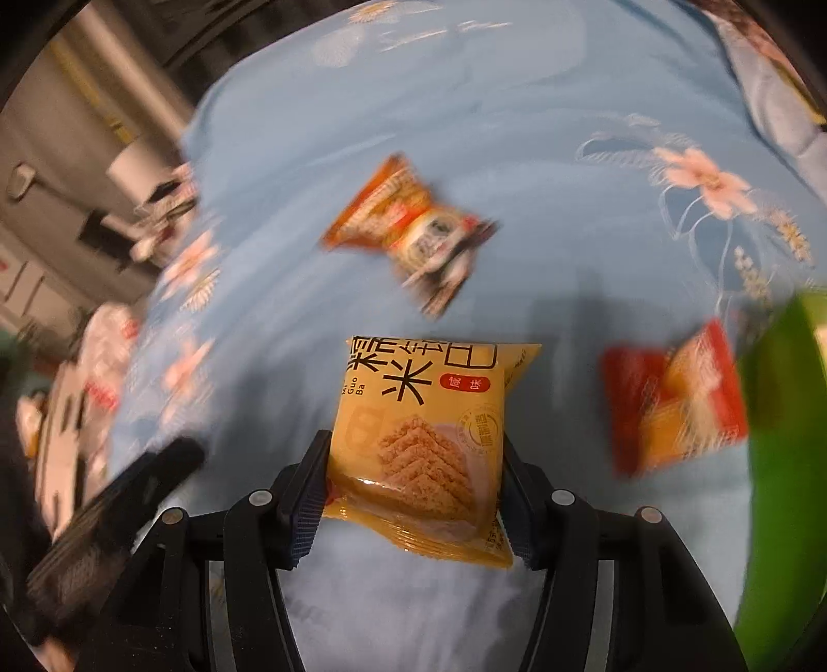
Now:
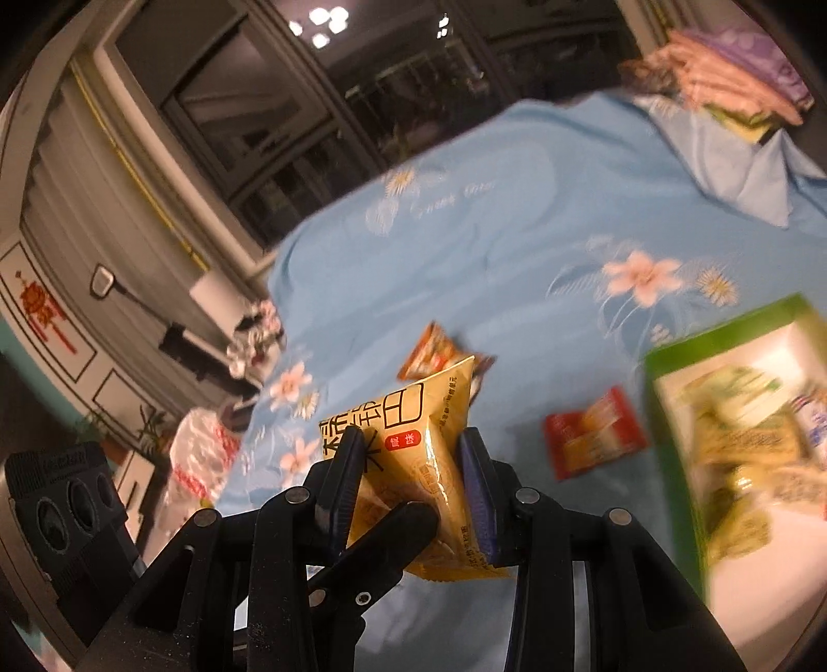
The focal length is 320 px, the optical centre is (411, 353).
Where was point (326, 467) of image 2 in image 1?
on the gripper
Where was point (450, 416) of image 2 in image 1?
moved
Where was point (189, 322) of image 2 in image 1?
[114, 204]
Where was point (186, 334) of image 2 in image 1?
[109, 219]
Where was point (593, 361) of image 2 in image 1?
[662, 268]
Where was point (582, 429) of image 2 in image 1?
[669, 390]
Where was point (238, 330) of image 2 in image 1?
[150, 202]
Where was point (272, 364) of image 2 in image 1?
[182, 238]
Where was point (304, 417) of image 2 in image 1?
[197, 306]
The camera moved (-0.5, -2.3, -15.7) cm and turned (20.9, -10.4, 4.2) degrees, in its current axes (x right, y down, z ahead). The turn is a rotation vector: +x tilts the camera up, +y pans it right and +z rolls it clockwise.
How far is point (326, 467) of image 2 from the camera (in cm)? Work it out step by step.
Match in image 1: it moves with the camera, so can't triangulate
Depth: about 9.6 cm
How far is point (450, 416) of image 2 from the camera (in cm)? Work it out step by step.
Match in image 1: it moved, so can't triangulate
Depth: about 11.5 cm
